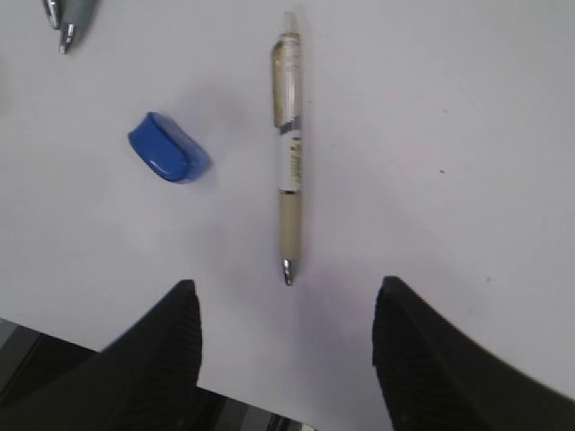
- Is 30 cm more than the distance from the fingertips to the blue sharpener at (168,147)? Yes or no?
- Yes.
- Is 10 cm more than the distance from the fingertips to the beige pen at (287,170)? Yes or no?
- No.
